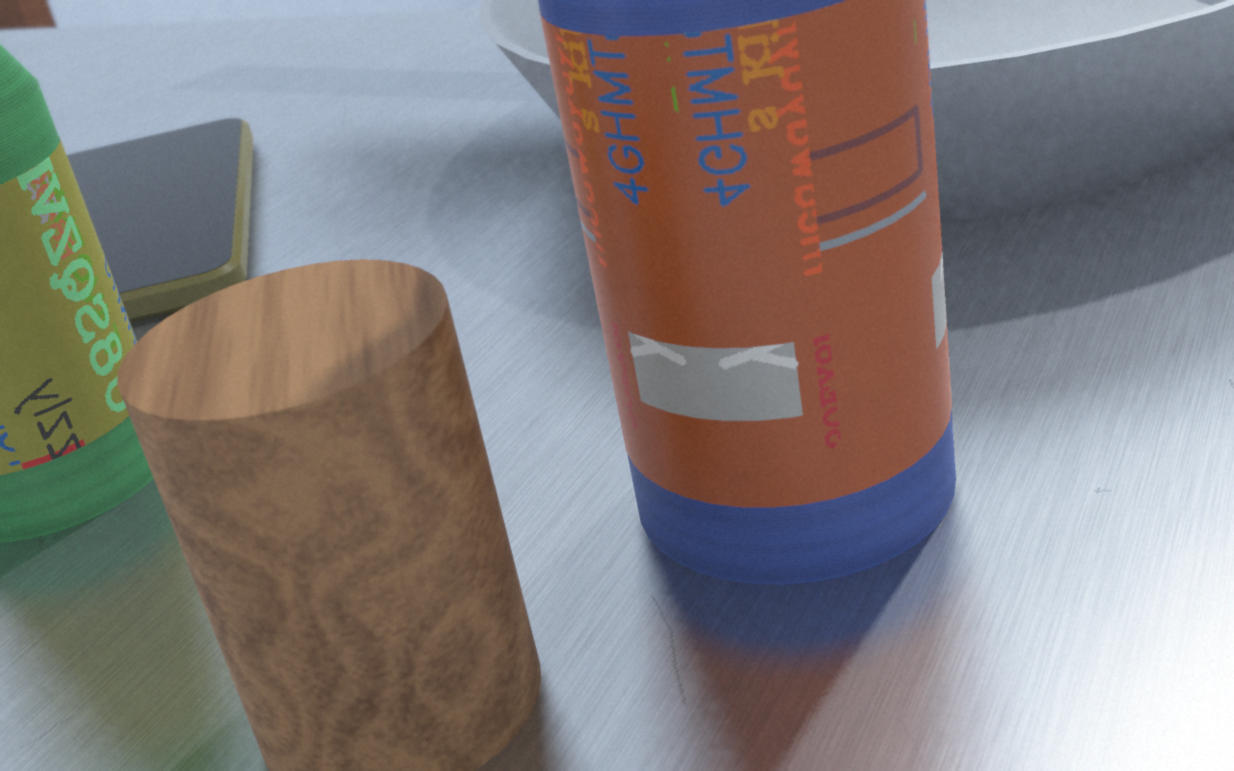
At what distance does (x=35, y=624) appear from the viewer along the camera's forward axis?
25.2 cm

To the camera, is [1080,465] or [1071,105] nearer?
[1080,465]

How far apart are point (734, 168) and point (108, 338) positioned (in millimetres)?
145

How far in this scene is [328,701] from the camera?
189 mm

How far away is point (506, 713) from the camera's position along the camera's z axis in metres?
0.20

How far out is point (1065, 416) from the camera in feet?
0.83

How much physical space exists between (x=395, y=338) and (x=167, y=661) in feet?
0.29

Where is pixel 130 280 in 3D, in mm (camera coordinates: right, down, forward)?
(-125, -27, 365)

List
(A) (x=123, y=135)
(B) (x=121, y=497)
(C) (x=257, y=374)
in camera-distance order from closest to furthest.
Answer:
1. (C) (x=257, y=374)
2. (B) (x=121, y=497)
3. (A) (x=123, y=135)

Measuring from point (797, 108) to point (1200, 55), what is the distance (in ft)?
0.51

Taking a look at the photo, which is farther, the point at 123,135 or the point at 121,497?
the point at 123,135

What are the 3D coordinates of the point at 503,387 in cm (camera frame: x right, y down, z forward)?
(-2.4, 0.1, 29.9)

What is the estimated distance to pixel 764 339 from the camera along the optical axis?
0.20 meters

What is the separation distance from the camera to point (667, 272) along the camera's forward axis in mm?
203

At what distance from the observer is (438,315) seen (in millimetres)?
183

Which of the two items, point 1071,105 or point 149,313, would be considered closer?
point 1071,105

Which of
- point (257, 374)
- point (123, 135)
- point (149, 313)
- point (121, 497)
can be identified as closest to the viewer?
point (257, 374)

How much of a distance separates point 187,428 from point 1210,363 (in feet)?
0.60

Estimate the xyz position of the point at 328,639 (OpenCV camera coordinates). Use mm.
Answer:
(-37, 33, 184)

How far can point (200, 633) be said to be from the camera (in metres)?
0.24

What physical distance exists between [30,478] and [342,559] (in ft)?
0.40

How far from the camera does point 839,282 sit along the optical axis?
0.20 meters

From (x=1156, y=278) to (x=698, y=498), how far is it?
126 mm
